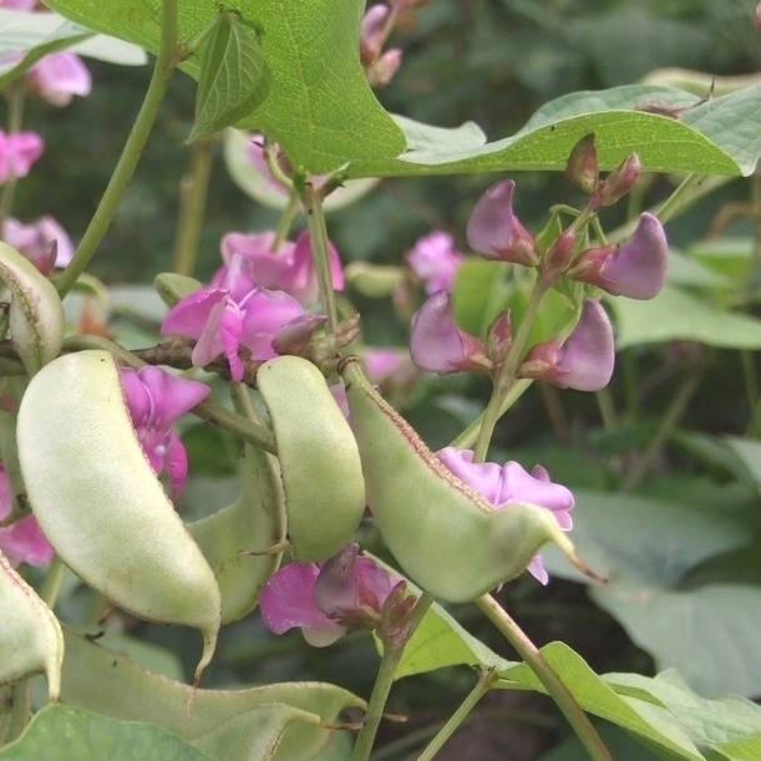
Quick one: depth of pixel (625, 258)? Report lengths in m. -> 0.356
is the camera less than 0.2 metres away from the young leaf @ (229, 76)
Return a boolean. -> false
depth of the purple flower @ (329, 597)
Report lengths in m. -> 0.353
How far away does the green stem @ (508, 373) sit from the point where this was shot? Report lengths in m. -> 0.359
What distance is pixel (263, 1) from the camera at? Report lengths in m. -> 0.353
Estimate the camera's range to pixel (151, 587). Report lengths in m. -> 0.315
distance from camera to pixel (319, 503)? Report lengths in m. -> 0.329
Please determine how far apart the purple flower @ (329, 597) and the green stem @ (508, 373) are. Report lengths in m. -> 0.055
